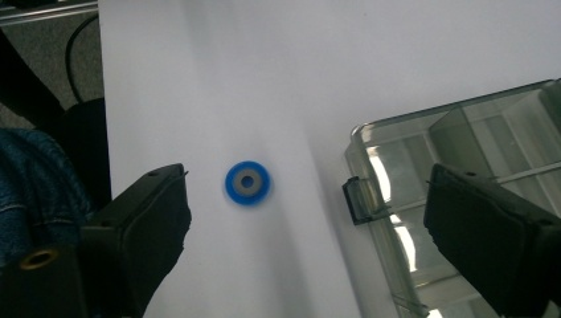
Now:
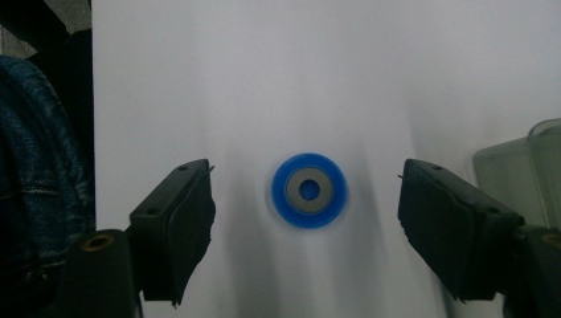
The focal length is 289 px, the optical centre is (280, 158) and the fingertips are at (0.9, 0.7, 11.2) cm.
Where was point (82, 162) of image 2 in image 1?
[88, 198]
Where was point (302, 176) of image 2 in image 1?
[243, 174]
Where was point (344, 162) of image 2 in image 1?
[269, 165]
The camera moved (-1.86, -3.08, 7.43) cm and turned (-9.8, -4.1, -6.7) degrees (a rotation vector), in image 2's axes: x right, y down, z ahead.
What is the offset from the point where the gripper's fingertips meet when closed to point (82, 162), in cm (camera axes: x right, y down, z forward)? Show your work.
Match in image 1: (88, 198)
Lens distortion: small
Corrected for the turn = (88, 198) rotated by (9.8, 4.1, 6.7) degrees = (117, 127)
Shift in x = 117 - 82 = 35 px
Pixels from centre = 117 - 280 = -163 px
Depth = (focal length · move right - pixels from centre · move ahead) / shift = (289 · (-1.86) - (-163) · 7.43) / 35 = (-537.54 - (-1211.09)) / 35 = 673.55 / 35 = 19.2 cm
Right of the camera ≈ -13.3 cm
Down from the camera ≈ 0.2 cm
Offset = (right, down, depth) - fingertips = (-13.3, 0.2, 19.2) - (0.9, 0.7, 11.2) = (-14.2, -0.5, 8.0) cm
Between the fingers? no
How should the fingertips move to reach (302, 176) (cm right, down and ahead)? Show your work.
Match in image 1: (243, 174)
Lens distortion: small
Corrected for the turn = (243, 174) rotated by (9.8, 4.1, 6.7) degrees = (265, 121)
Shift in y = 121 - 176 = -55 px
Pixels from centre = 121 - 158 = -37 px
Depth = (focal length · move down - pixels from centre · move ahead) / shift = (289 · (-3.08) - (-37) · 7.43) / (-55) = (-890.12 - (-274.91)) / (-55) = -615.21 / (-55) = 11.2 cm
Right of the camera = (x - centre x) · depth / focal length = (302 - 280) · 11.2 / 289 = 0.9 cm
Down from the camera = (y - centre y) · depth / focal length = (176 - 158) · 11.2 / 289 = 0.7 cm
Offset = (right, down, depth) - fingertips = (0.9, 0.7, 11.2) - (0.9, 0.7, 11.2) = (0.0, 0.0, 0.0) cm
Between the fingers? yes
